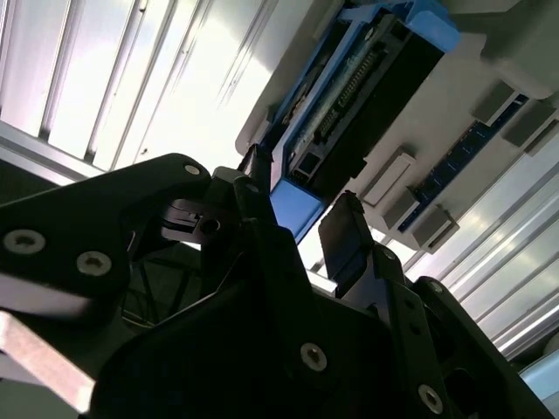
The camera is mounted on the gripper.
Prompt: Which is the more distant of pixel (435, 123) and pixel (431, 283)?
Response: My answer is pixel (435, 123).

Prompt: Is pixel (436, 30) more distant from the camera than 20 cm?
Response: Nope.

Prompt: How far is pixel (334, 241) from where the picture was taken in cm?
Response: Approximately 14.1 cm.

Prompt: What's the camera's distance to pixel (541, 243) in cm?
Response: Roughly 34.1 cm from the viewpoint.

Prompt: What's the additional depth of pixel (293, 61) compared with pixel (476, 349) in cm?
Response: About 16.4 cm further away.

Prompt: I'm wondering how far pixel (431, 283) is from pixel (435, 123). Use cm.
Response: Just about 19.6 cm.

Prompt: Straight-line distance, pixel (334, 241) to pixel (476, 349) in cm?
Response: 6.2 cm or so.

Prompt: dist pixel (541, 243) to pixel (436, 30) in cm?
Response: Roughly 33.0 cm in a straight line.

